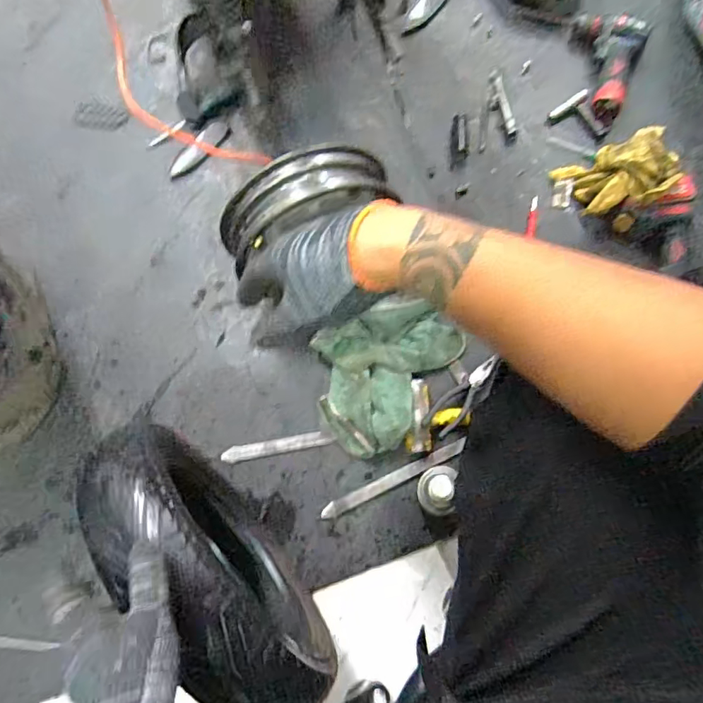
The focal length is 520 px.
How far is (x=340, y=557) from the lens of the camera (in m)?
0.78

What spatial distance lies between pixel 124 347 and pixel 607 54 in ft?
3.21

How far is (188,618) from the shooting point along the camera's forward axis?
42.5cm

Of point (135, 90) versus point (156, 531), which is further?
point (135, 90)

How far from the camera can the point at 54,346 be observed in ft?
2.97

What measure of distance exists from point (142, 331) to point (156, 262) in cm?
12.6

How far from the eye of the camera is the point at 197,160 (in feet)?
3.16

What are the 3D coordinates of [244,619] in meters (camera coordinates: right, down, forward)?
(-0.093, 0.233, 0.443)

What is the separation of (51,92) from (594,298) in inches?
44.41

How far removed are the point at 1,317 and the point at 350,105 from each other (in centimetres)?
69.4

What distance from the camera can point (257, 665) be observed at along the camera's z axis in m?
0.44

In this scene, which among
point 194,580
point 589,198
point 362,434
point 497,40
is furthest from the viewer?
point 497,40

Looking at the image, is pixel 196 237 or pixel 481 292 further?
pixel 196 237

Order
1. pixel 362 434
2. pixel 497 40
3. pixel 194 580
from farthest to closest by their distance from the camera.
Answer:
1. pixel 497 40
2. pixel 362 434
3. pixel 194 580

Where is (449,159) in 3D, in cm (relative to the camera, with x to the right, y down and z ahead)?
(17.4, -34.1, 93.3)

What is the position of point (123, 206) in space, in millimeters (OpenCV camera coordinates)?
(-415, -263, 974)

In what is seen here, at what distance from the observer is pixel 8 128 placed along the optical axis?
39.91 inches

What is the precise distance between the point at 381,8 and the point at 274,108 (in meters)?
0.32

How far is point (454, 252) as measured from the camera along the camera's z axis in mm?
305

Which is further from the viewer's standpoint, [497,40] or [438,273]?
[497,40]

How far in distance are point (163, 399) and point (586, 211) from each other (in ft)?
2.52

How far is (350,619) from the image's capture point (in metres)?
0.75

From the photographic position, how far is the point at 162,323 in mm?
908
